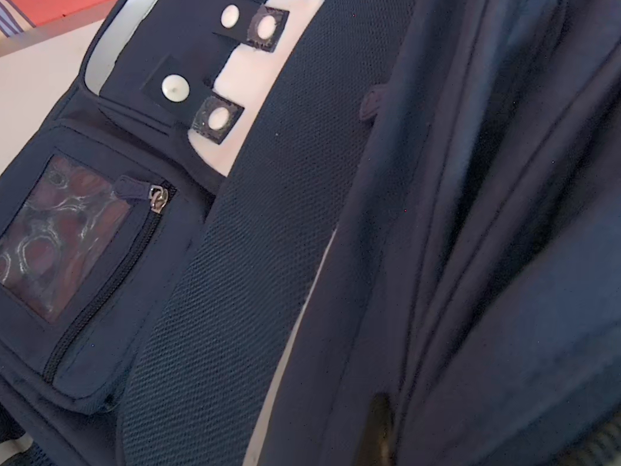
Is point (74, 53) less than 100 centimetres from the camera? yes
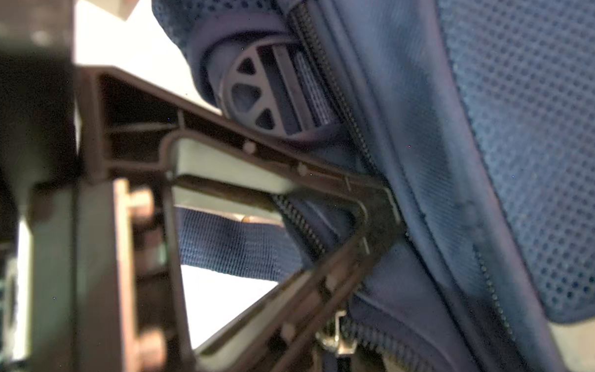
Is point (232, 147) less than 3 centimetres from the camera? no
